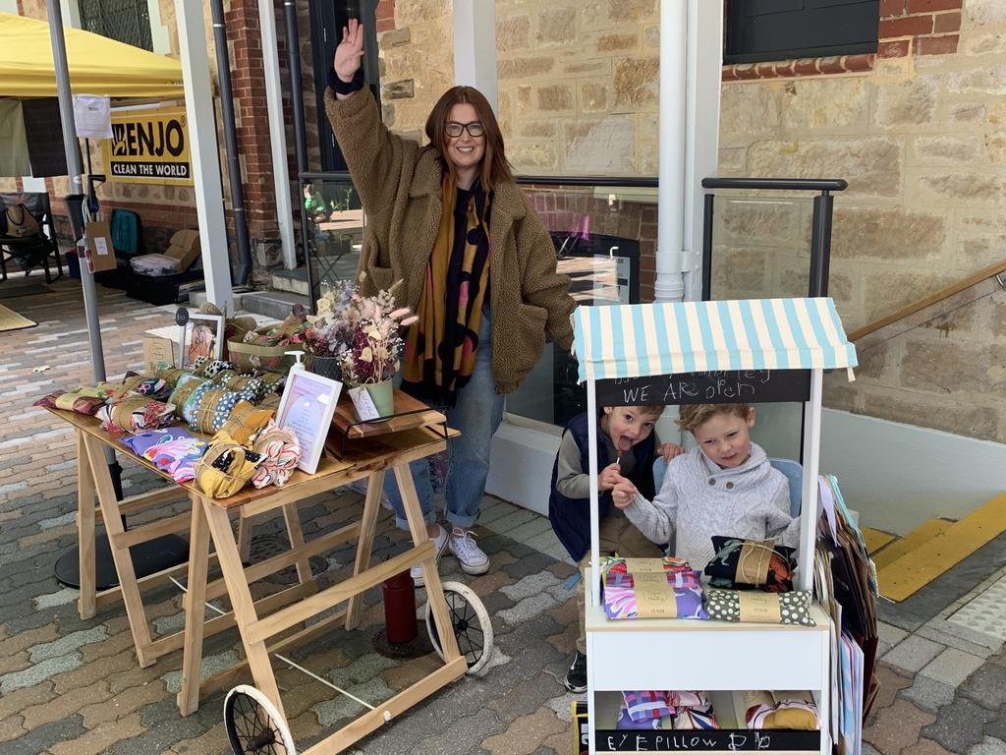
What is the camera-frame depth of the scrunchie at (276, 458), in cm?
238.7
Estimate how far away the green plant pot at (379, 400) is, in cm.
261.3
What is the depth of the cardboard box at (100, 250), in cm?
387.3
